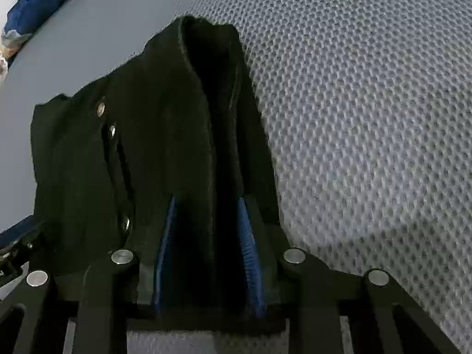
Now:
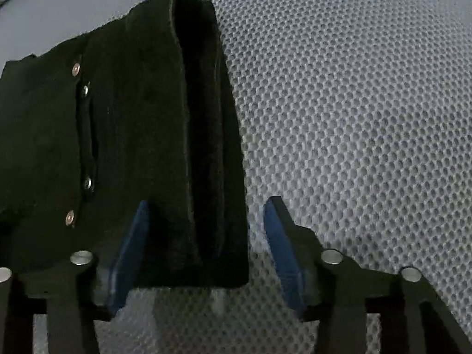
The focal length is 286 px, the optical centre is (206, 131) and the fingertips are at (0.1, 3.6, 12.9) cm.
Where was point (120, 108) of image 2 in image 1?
[146, 154]
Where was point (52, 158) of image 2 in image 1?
[89, 201]
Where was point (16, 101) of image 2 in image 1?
[49, 146]
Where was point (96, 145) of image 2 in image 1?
[130, 186]
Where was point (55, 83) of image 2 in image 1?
[82, 129]
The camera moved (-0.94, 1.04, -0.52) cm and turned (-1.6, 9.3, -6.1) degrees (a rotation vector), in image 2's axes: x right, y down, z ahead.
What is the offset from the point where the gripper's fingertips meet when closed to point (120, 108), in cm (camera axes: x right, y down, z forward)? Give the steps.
In image 1: (146, 154)
Lens distortion: too large to triangulate
Depth by eye: about 17.0 cm
Right of the camera: about -5.3 cm
Down from the camera: about -1.4 cm
Offset = (right, down, depth) - fingertips = (-5.3, -1.4, 17.0) - (0.1, 3.6, 12.9) = (-5.4, -5.0, 4.1) cm
Would the fingertips close on that exact spot? no
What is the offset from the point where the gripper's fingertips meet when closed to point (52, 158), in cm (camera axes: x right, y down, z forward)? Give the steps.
In image 1: (89, 201)
Lens distortion: too large to triangulate
Depth by eye: about 19.4 cm
Right of the camera: about -11.7 cm
Down from the camera: about 2.0 cm
Offset = (right, down, depth) - fingertips = (-11.7, 2.0, 19.4) - (0.1, 3.6, 12.9) = (-11.8, -1.6, 6.5) cm
Would the fingertips close on that exact spot? no
